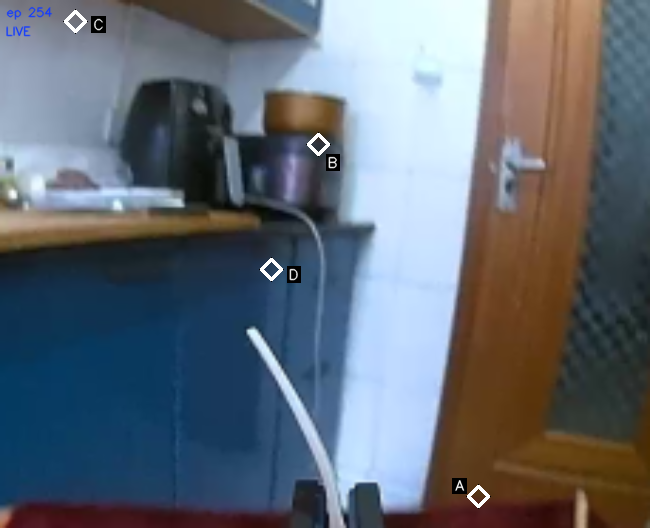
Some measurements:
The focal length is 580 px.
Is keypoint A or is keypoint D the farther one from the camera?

Keypoint A.

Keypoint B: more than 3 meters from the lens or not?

Nope.

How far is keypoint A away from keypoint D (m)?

Approx. 0.86 meters.

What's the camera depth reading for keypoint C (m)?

Approx. 1.20 meters.

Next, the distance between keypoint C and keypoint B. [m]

Approx. 0.68 meters.

